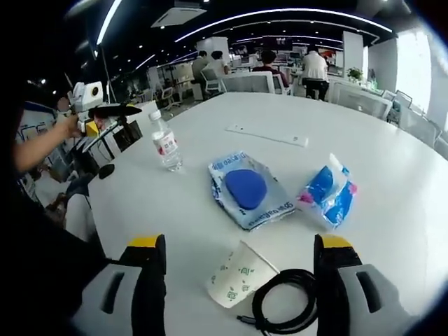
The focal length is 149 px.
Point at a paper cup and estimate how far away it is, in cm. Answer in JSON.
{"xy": [236, 275], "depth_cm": 14.0}
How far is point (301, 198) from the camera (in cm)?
26.5
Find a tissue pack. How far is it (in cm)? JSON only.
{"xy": [328, 197], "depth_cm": 21.5}
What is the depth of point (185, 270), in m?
0.20
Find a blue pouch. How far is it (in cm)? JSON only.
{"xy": [248, 191], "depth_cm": 30.4}
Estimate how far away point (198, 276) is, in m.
0.20
